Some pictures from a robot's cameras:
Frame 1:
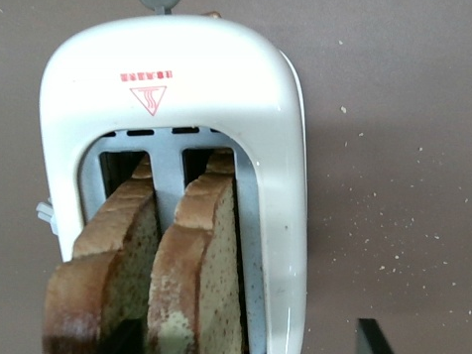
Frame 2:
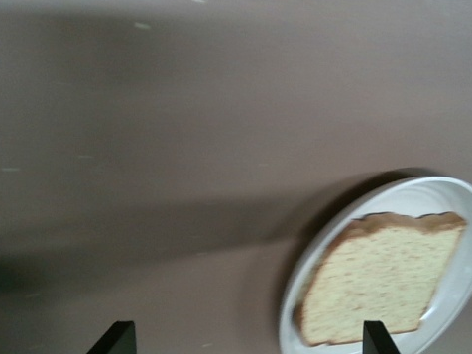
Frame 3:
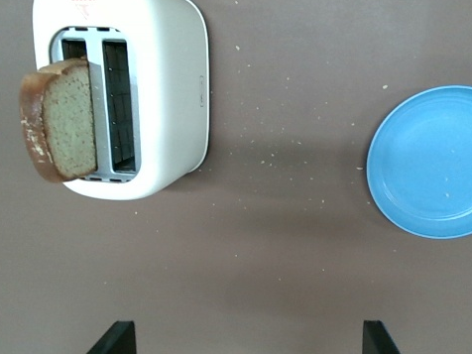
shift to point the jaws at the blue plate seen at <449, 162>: 0.24 m to the right / 0.06 m up.
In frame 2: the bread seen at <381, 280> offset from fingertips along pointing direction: 0.13 m.
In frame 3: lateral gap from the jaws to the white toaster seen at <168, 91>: 0.10 m to the left.
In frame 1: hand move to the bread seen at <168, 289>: 0.03 m to the left / 0.03 m up / 0.03 m back.
